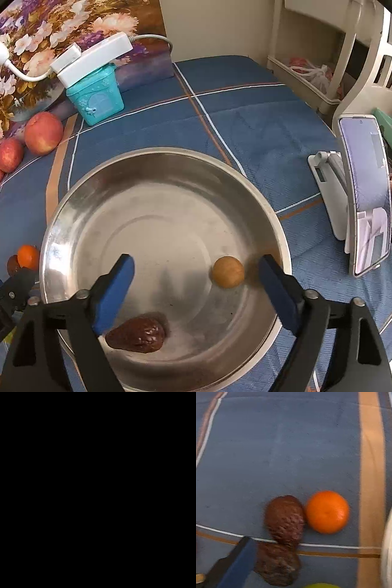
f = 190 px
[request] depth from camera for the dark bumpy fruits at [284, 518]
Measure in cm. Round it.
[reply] Around 15 centimetres
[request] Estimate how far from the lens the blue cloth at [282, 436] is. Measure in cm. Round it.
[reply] Around 21 centimetres
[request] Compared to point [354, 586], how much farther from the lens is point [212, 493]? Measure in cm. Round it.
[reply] Around 5 centimetres
